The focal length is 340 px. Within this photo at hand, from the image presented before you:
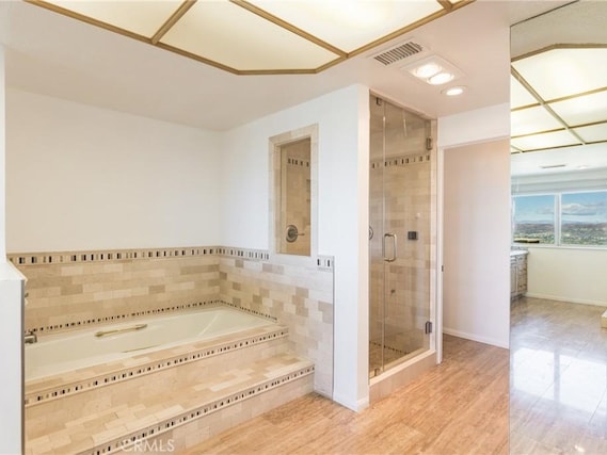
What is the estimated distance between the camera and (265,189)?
336 cm

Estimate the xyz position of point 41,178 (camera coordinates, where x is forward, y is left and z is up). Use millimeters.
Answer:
(2818, 2213, 413)

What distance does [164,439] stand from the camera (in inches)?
78.8

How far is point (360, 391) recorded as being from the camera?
2.55 m

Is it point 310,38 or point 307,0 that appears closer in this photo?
point 307,0

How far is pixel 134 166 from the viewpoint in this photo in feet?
10.9

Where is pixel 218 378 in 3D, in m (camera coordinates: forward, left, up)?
(2.54, 0.64, -1.14)

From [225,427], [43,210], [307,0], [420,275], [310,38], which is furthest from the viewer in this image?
[420,275]

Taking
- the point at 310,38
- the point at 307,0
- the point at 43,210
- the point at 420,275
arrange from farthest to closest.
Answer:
the point at 420,275 → the point at 43,210 → the point at 310,38 → the point at 307,0

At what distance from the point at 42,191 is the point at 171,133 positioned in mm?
1293

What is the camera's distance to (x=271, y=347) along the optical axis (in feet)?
9.72

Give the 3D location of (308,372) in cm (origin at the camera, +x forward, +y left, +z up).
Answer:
(279, -4, -119)

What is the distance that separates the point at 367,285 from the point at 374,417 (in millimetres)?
940

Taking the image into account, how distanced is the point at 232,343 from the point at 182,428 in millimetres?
736

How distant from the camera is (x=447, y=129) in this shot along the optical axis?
3.28 metres

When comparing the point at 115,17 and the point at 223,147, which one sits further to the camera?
the point at 223,147

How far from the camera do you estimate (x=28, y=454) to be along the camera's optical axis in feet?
5.65

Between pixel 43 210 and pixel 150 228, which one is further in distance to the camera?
pixel 150 228

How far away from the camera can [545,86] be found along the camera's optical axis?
1.81 m

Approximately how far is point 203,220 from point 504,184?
3.38 m

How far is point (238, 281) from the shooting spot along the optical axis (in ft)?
12.0

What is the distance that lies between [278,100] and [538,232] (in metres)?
2.16

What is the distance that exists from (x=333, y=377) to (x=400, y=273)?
1214 mm
